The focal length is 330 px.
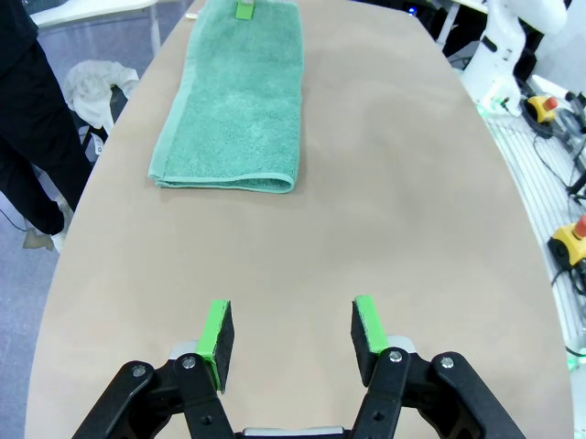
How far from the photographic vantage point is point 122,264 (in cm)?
30.3

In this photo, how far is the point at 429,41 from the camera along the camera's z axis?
67.5cm

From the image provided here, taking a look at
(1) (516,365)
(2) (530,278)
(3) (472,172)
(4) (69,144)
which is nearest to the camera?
(1) (516,365)

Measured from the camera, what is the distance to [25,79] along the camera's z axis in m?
0.525

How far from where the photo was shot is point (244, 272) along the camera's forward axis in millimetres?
315

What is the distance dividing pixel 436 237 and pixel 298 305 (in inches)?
7.18

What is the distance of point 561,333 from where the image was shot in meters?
0.305

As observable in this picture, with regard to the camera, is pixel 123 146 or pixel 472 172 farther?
pixel 472 172

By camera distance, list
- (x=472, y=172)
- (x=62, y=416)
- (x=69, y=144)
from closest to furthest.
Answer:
1. (x=62, y=416)
2. (x=472, y=172)
3. (x=69, y=144)

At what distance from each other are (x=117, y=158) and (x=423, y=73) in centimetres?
55.8

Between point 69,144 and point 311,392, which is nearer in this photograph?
point 311,392

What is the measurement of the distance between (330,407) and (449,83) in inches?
23.82

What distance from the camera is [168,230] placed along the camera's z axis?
1.083ft

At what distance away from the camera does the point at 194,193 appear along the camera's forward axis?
1.175 ft

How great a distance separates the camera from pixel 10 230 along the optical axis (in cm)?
121.4

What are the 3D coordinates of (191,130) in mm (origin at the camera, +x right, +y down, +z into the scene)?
(-129, -123, 403)

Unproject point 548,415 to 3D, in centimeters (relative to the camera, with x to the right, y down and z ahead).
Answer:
(29.1, 21.6, 24.7)

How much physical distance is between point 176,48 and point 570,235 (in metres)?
0.855

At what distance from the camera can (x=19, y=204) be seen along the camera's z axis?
2.922ft

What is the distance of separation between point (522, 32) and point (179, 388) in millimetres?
955

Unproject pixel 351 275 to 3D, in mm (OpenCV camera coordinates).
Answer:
(59, 50, 324)

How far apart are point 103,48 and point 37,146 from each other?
2045 mm

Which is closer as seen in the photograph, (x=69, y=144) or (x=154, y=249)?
(x=154, y=249)
